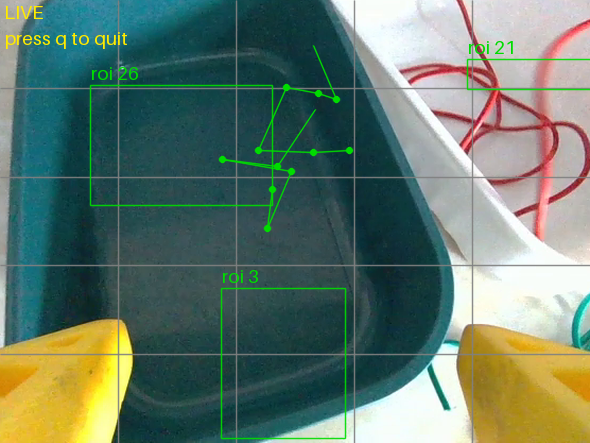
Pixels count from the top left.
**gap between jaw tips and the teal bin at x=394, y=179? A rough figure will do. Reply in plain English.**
I estimate 115 millimetres.

